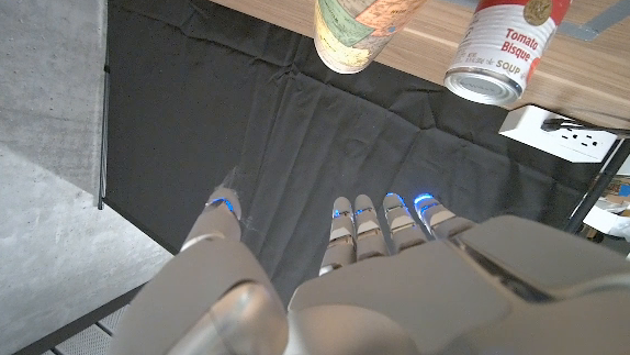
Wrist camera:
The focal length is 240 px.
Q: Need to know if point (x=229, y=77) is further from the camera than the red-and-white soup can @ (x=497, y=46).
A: Yes.
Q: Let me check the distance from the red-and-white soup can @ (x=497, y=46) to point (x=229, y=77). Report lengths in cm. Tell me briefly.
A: About 75.3 centimetres.
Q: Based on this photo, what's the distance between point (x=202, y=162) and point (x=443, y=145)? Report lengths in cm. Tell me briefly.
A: Roughly 78.1 centimetres in a straight line.
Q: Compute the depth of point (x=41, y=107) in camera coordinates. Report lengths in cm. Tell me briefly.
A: Close to 83.9 centimetres.
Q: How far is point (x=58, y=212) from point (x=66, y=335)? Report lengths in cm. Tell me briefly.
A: approx 65.9 centimetres
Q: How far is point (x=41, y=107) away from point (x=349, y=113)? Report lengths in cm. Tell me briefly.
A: 108.3 centimetres
